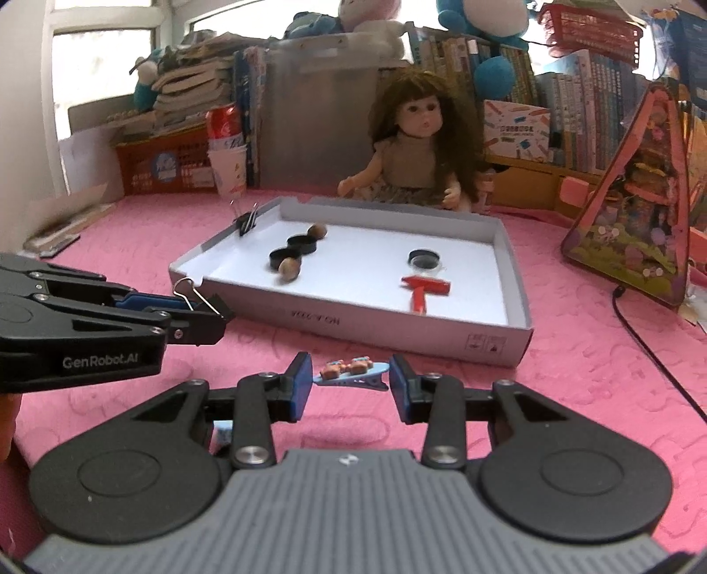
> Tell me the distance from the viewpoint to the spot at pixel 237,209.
Approximately 520 mm.
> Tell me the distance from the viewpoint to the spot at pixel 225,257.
Approximately 340 mm.
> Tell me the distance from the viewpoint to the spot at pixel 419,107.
Approximately 405 mm.
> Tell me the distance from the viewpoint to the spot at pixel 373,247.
Approximately 371 mm.
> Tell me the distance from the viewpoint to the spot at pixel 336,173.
Approximately 569 mm.
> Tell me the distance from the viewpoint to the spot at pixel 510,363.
Approximately 205 mm.
